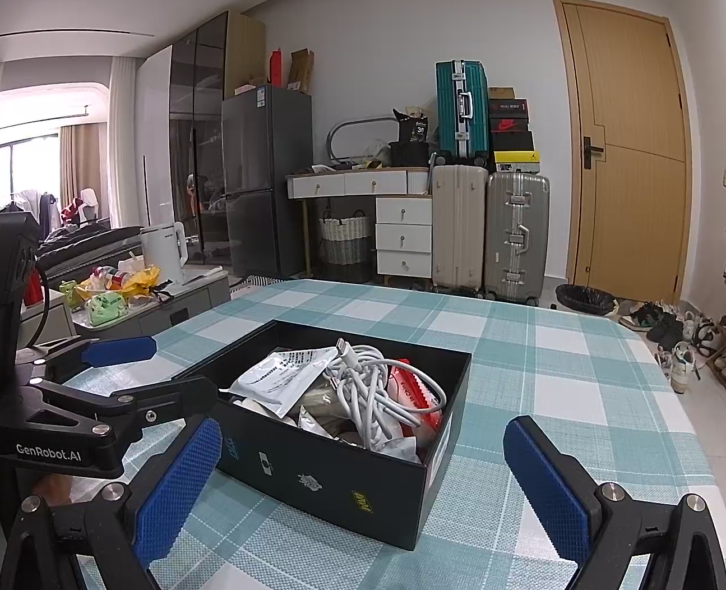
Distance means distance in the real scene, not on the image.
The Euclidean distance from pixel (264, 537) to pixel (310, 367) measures 12.1 centimeters.
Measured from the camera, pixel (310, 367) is 23.6 centimeters away.
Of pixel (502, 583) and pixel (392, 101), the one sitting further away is pixel (392, 101).
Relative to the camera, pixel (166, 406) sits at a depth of 12.8 centimeters.
